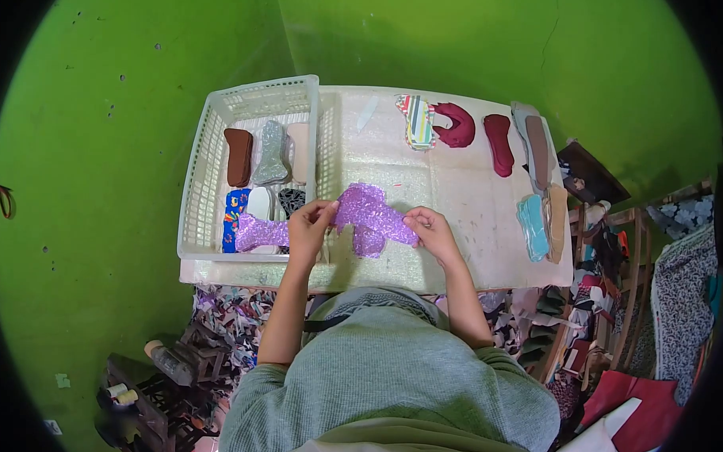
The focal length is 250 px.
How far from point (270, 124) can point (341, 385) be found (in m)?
0.60

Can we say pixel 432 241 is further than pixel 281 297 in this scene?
Yes

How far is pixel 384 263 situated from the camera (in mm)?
562

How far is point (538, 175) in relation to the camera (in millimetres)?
598

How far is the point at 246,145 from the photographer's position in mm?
560

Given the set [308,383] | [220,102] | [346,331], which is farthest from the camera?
[220,102]

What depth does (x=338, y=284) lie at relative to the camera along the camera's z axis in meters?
0.55

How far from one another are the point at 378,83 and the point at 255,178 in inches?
35.97

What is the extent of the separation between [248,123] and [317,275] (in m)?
0.48

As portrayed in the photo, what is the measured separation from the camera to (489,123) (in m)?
0.61

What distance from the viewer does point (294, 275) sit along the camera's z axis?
35.2cm

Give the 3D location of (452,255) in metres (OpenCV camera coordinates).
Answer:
(0.151, 0.049, 0.385)

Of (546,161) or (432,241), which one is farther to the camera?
(546,161)

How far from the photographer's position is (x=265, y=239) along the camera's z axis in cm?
52.4

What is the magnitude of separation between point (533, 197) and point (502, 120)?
0.25 m

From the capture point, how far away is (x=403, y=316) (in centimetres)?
33.1

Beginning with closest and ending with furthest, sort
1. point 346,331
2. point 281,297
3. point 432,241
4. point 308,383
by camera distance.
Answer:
point 308,383 < point 346,331 < point 281,297 < point 432,241

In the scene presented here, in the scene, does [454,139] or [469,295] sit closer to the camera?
[469,295]

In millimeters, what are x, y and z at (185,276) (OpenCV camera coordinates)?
(-474, 141, 525)

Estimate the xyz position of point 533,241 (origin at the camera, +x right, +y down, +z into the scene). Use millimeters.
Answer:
(474, 45, 550)

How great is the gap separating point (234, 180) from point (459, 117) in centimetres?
65.0

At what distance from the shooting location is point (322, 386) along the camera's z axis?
0.20 metres

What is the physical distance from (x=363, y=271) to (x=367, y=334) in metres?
0.29
